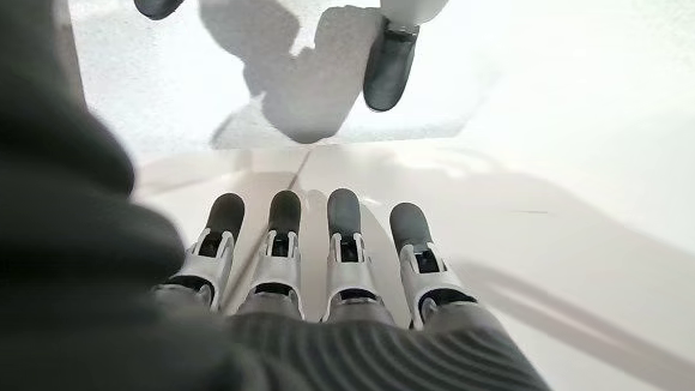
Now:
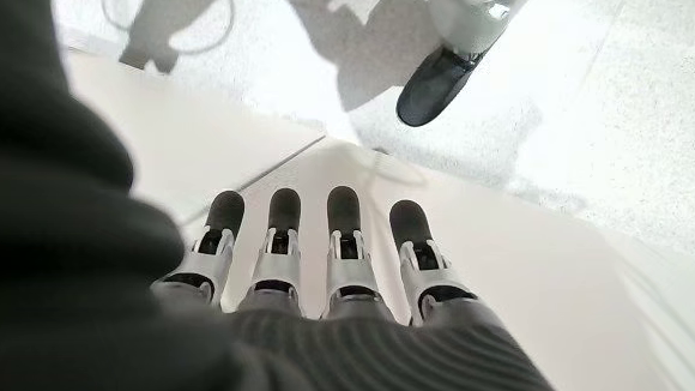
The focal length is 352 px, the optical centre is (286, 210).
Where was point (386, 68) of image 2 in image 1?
[338, 70]
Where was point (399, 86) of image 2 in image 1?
[358, 81]
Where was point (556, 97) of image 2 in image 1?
[496, 39]
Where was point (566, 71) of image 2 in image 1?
[494, 14]
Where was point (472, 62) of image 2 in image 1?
[414, 34]
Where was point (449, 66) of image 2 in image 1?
[397, 45]
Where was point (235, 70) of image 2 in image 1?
[200, 123]
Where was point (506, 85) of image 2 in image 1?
[449, 45]
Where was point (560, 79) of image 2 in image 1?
[492, 23]
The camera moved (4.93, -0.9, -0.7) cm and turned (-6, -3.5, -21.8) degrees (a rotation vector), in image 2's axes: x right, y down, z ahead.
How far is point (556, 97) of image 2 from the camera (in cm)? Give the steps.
Same point in image 1: (496, 39)
Lens distortion: small
Without the rotation = (496, 39) rotated by (6, 3.5, 21.8) degrees = (598, 88)
Disparity in x = 598 − 556 = 42 px
Pixels from centre = 598 − 286 = 312 px
Depth = (focal length × move right − pixels from centre × move ahead) ÷ disparity = (352 × 4.93 − 312 × (-0.7)) ÷ 42 = (1735.36 − (-218.4)) ÷ 42 = 1953.76 ÷ 42 = 46.5 cm
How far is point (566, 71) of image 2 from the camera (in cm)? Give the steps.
Same point in image 1: (494, 14)
Lens distortion: small
Without the rotation = (494, 14) rotated by (6, 3.5, 21.8) degrees = (609, 61)
Disparity in x = 609 − 566 = 43 px
Pixels from centre = 609 − 286 = 323 px
Depth = (focal length × move right − pixels from centre × move ahead) ÷ disparity = (352 × 4.93 − 323 × (-0.7)) ÷ 43 = (1735.36 − (-226.1)) ÷ 43 = 1961.46 ÷ 43 = 45.6 cm
